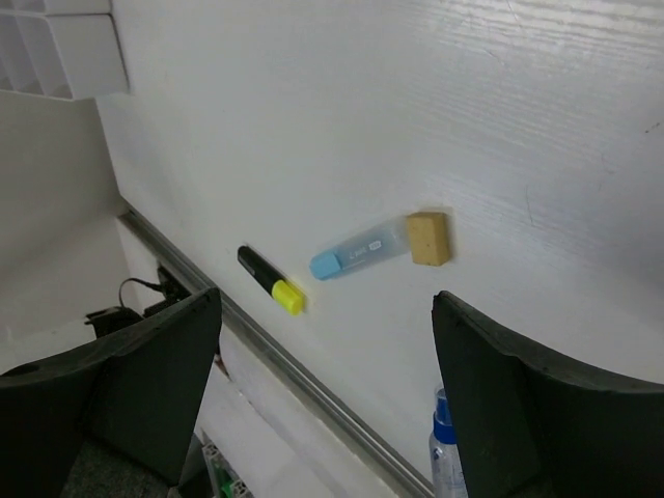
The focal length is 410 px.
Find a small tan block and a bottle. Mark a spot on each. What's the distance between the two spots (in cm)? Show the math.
Small tan block: at (427, 227), depth ≈ 25.2 cm
Bottle: at (381, 243), depth ≈ 28.8 cm
Difference in the image plane ≈ 2.7 cm
Depth difference = 28.8 − 25.2 = 3.6 cm
Distance = √(difference in the image plane² + depth difference²) = √(2.7² + 3.6²) = 4.5 cm
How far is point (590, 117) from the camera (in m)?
0.179
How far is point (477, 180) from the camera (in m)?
0.229
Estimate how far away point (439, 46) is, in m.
0.216
